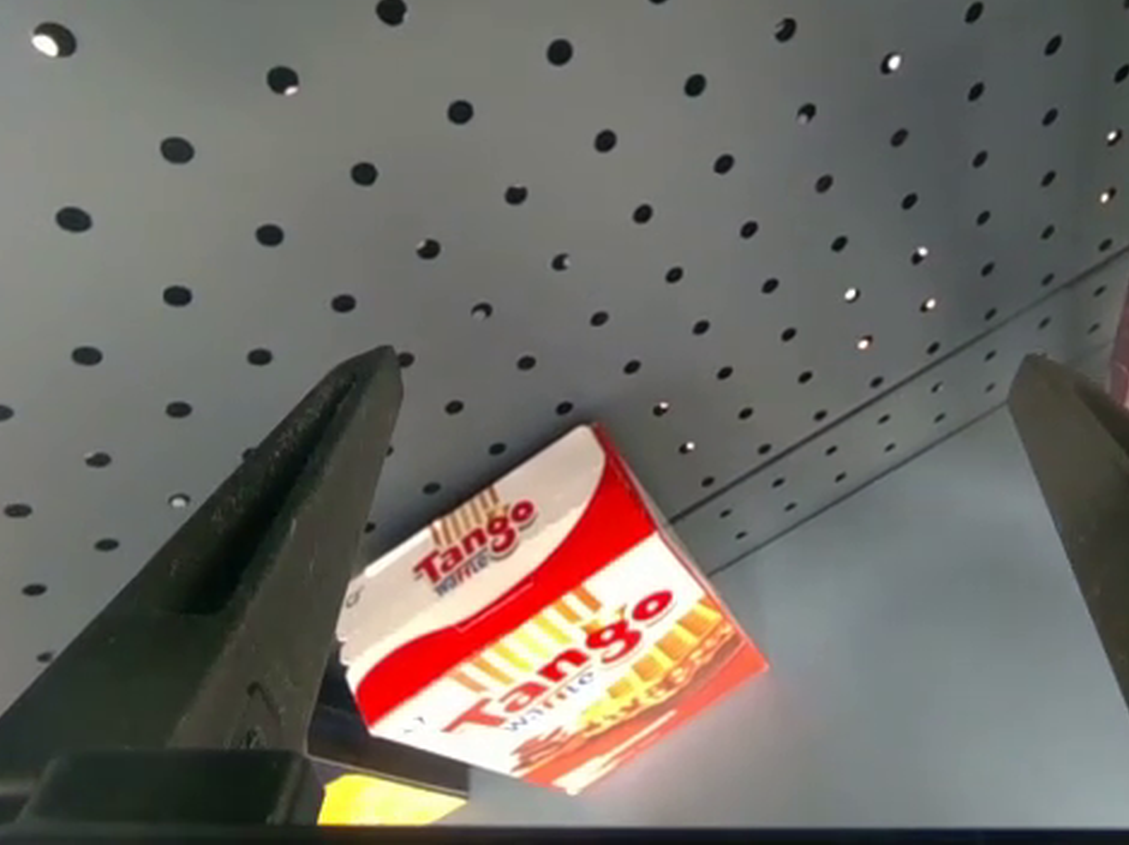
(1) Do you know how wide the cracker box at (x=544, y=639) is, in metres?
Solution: Probably around 0.101 m.
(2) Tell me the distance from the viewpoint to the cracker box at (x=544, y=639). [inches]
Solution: Around 9.0 in.
